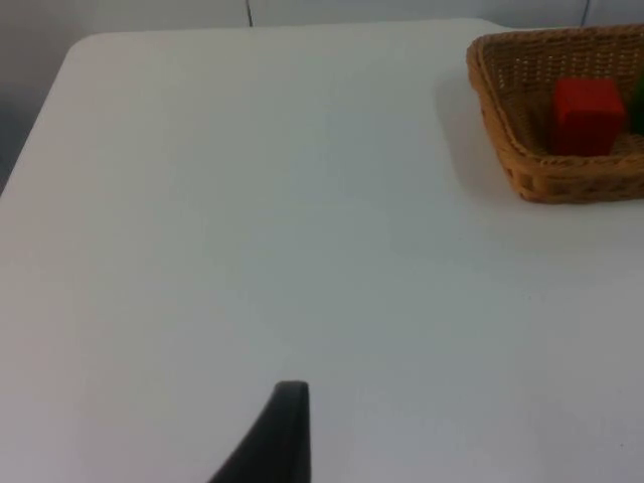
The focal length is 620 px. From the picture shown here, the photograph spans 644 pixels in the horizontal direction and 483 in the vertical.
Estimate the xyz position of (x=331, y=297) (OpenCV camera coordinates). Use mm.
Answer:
(4, 35, 485)

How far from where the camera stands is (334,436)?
41.2 centimetres

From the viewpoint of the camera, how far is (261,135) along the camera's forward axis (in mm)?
617

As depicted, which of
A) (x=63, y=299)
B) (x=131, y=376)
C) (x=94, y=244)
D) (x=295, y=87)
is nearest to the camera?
(x=131, y=376)

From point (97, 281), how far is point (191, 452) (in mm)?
174

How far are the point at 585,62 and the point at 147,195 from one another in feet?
1.438

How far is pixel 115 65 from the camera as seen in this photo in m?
0.704

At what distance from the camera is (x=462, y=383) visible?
1.421 feet

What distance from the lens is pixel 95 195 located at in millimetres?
568

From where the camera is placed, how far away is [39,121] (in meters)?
0.643

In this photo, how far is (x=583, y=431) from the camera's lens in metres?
0.408

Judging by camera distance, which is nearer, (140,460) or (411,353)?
(140,460)

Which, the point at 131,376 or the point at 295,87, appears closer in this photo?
the point at 131,376

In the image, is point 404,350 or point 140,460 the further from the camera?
point 404,350

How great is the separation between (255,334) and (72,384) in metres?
0.132

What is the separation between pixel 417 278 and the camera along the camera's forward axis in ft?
1.620

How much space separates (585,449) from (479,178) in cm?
25.6

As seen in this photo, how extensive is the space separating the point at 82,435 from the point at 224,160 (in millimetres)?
283

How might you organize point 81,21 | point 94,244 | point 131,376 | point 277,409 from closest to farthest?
point 277,409 < point 131,376 < point 94,244 < point 81,21

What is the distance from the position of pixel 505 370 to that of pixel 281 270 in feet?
0.621

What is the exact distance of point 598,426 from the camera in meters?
0.410

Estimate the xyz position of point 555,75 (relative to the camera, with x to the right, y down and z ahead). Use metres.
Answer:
(0.226, -0.174, 0.613)

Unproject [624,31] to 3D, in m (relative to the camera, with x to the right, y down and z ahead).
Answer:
(0.284, -0.211, 0.594)
